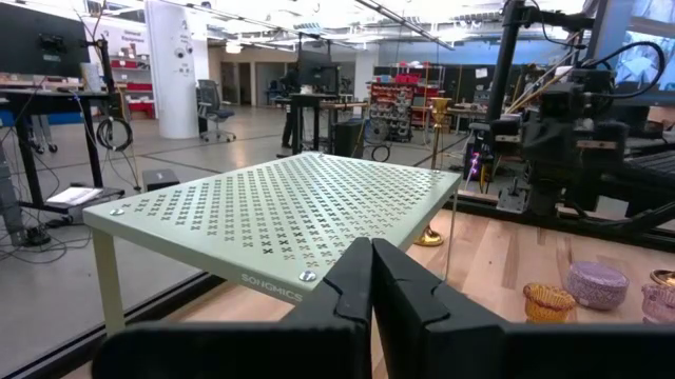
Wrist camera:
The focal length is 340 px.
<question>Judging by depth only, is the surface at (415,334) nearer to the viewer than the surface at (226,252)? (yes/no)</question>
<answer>Yes.</answer>
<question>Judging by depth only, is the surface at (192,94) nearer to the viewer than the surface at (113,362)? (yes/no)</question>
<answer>No.</answer>
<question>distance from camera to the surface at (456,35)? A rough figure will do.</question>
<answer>Around 4.3 m.</answer>
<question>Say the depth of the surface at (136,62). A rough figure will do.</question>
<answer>Around 4.4 m.</answer>
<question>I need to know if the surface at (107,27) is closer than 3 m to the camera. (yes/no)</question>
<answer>No.</answer>
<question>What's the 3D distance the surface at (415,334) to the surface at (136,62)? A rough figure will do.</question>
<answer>Around 5.4 m.</answer>
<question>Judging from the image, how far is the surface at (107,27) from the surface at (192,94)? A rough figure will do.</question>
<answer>Around 1.4 m.</answer>
